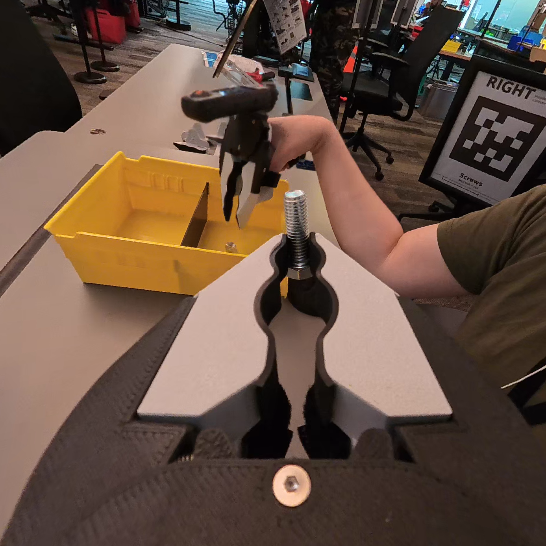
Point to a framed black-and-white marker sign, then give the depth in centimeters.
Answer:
(496, 140), 67.7 centimeters

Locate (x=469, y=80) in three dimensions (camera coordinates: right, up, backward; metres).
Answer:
(0.440, 0.430, -0.653)

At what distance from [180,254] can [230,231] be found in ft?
0.639

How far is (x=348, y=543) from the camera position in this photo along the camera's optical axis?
44mm

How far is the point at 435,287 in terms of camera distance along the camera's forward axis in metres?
0.420

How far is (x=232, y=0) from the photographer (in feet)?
11.625

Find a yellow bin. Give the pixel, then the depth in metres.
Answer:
(120, 247), 0.402 metres

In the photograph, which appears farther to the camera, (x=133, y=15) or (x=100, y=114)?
(x=133, y=15)

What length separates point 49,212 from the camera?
1.852 feet

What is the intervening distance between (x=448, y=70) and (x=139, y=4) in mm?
4696

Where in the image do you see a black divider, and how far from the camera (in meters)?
(196,214), 0.510 meters

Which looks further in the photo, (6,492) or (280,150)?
(280,150)

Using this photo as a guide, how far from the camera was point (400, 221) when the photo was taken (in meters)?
2.022

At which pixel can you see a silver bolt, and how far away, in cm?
[295,220], 12.8 cm

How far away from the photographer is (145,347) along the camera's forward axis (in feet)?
0.273

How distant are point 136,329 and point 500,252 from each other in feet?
1.493

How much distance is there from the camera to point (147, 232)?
1.834 ft

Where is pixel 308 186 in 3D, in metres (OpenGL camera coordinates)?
(0.091, 0.213, -0.760)

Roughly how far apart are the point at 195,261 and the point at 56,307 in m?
0.188

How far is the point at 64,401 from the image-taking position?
35.7 cm

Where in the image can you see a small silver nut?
(230, 247)

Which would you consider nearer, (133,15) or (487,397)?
(487,397)

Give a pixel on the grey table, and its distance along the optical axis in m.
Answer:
(26, 337), 0.404 m
